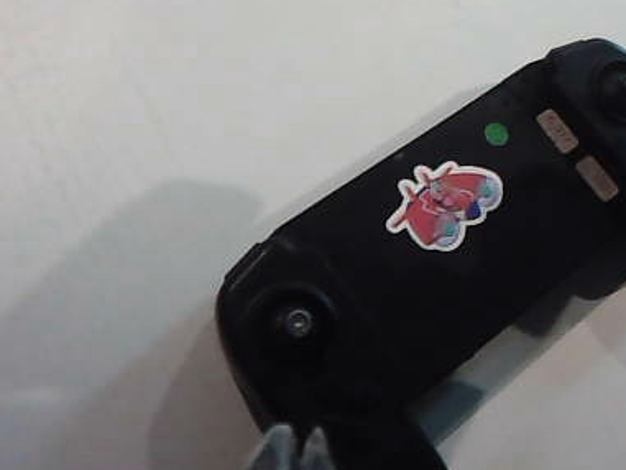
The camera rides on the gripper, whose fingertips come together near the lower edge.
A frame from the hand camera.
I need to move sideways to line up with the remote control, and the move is 1.6 cm to the right.
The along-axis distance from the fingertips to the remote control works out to 15.3 cm.
